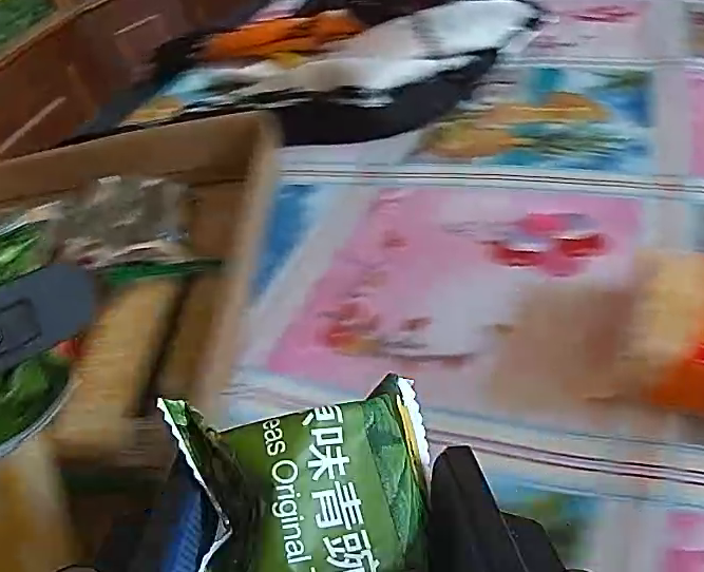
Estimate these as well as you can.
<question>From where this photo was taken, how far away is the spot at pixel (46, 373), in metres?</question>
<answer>0.15m</answer>
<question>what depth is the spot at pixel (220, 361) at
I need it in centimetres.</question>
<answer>22cm</answer>
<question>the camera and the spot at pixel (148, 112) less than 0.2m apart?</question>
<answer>no</answer>
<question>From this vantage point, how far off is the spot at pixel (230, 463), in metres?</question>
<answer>0.10m</answer>
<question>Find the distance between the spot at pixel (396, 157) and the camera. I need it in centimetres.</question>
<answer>34cm</answer>
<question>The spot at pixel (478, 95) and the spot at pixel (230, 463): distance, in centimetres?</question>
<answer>32cm</answer>
